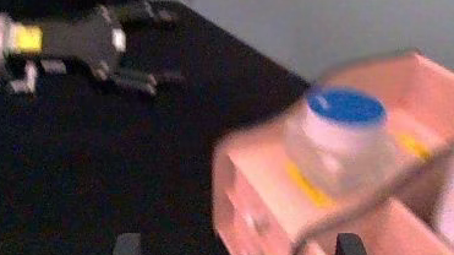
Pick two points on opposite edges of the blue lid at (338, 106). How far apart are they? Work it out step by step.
Physical span ≈ 4.9 cm
Edge pixels: (308, 106), (382, 106)
Span in pixels = 382 − 308 = 74 px
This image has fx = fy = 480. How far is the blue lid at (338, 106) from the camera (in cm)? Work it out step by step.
Depth = focal length × physical span ÷ span in pixels = 480 × 4.9 ÷ 74 = 31.8 cm
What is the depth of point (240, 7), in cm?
76.3
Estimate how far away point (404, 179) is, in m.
0.293
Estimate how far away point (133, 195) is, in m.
0.449
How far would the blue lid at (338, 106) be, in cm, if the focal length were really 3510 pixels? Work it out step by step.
Depth = focal length × physical span ÷ span in pixels = 3510 × 4.9 ÷ 74 = 232.4 cm
